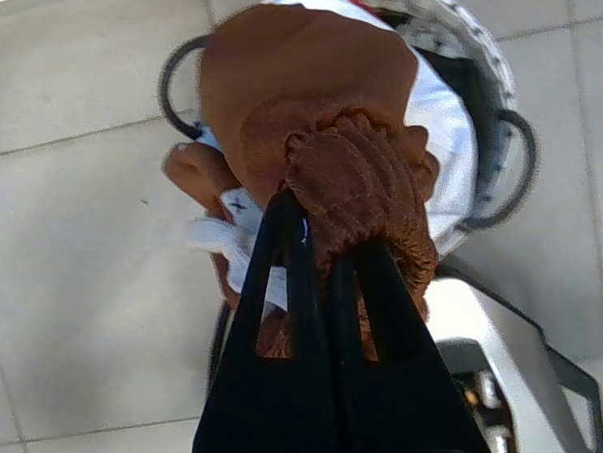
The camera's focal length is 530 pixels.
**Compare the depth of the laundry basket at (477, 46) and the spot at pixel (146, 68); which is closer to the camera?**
the laundry basket at (477, 46)

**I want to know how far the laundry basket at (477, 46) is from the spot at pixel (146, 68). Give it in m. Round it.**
approx. 0.62 metres

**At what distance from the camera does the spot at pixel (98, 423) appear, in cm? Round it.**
approx. 114 centimetres

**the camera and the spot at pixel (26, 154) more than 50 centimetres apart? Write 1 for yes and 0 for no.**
1

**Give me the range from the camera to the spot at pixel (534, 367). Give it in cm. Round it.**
approx. 79 centimetres

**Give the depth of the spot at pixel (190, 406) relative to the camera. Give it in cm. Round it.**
approx. 112 centimetres

